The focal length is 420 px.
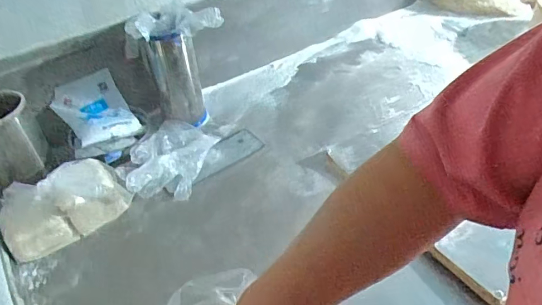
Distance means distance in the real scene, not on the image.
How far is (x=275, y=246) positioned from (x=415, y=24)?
0.778m

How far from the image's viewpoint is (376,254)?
0.314 metres

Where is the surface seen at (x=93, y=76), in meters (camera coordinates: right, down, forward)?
(-0.320, -0.137, 0.752)

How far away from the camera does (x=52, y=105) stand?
73.8 centimetres

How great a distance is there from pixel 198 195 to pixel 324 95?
1.188ft

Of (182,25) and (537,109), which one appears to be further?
(182,25)

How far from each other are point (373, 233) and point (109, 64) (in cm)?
61.8

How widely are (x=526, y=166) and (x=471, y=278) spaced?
0.321m

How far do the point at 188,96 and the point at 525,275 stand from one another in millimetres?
681

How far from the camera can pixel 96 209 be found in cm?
63.2

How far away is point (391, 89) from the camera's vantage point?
2.903ft

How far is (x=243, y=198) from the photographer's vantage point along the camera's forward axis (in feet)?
2.222

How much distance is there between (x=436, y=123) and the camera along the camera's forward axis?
294 millimetres

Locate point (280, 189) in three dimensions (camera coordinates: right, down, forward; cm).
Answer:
(1.5, 6.1, 68.8)

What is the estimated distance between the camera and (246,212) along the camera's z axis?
2.141 feet

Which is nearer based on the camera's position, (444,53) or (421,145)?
(421,145)

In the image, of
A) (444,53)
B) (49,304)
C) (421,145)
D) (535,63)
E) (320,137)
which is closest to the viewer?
(535,63)

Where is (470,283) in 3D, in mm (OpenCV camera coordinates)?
(248, 163, 523)

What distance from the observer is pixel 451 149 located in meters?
0.280

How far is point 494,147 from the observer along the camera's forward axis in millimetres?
257

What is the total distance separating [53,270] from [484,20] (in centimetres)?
112.1

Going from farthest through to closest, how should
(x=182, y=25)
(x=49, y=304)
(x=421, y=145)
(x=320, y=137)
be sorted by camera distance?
(x=320, y=137) → (x=182, y=25) → (x=49, y=304) → (x=421, y=145)

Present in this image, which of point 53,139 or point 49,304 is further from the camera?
point 53,139
